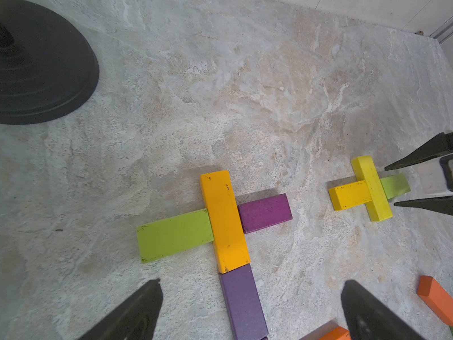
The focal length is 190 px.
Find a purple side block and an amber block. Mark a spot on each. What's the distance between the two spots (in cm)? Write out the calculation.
Purple side block: at (265, 213), depth ≈ 19.9 cm
Amber block: at (224, 220), depth ≈ 18.2 cm
Gap across the image ≈ 4.0 cm
Depth gap = 19.9 - 18.2 = 1.7 cm
Straight-line distance = √(gap across the image² + depth gap²) = √(4.0² + 1.7²) = 4.3 cm
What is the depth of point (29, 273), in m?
0.137
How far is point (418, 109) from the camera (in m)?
0.401
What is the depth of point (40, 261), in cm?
14.0
